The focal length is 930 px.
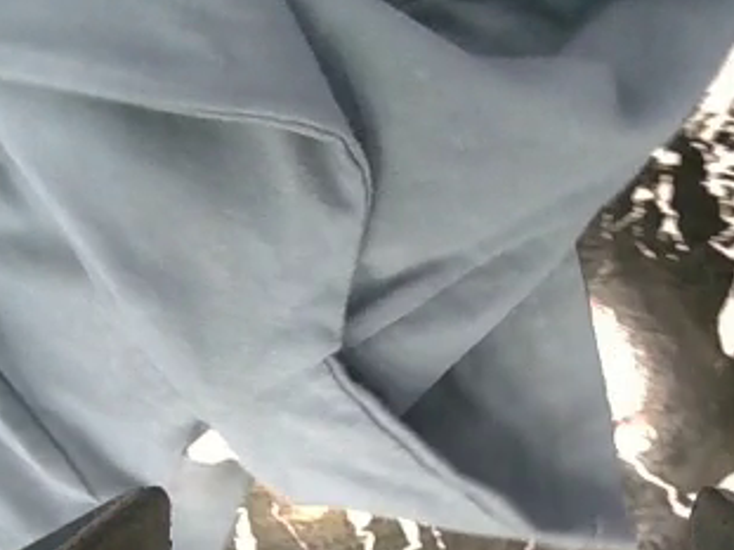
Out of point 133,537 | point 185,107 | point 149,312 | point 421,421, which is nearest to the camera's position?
point 133,537

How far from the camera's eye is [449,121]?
0.678 ft

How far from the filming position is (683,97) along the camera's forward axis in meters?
0.21

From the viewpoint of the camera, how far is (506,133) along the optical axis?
0.681 feet

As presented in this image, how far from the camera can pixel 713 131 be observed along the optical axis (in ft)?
0.76

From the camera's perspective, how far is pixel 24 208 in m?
0.27

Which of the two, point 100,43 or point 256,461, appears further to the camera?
point 256,461

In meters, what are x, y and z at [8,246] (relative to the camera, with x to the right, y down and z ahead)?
(-0.102, -0.007, 0.274)

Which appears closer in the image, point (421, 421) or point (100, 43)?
point (100, 43)

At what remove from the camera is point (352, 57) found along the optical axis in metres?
0.20

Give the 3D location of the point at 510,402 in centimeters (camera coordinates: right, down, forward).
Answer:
(4.2, 3.7, 26.5)

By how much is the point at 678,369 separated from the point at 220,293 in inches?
5.02

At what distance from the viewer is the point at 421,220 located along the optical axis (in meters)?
0.22

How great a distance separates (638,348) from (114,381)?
0.483 feet

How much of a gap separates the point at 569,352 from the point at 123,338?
12.4cm

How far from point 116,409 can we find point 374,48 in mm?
129

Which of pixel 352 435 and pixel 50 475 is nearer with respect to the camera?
pixel 352 435

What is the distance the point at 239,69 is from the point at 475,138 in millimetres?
52

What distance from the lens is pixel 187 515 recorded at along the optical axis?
0.913ft

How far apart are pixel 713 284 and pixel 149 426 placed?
0.16 metres

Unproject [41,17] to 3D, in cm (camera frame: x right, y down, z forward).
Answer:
(-6.8, -5.3, 20.8)

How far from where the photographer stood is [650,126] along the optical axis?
0.680 ft

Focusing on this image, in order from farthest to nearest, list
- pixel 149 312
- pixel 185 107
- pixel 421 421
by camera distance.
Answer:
pixel 421 421, pixel 149 312, pixel 185 107
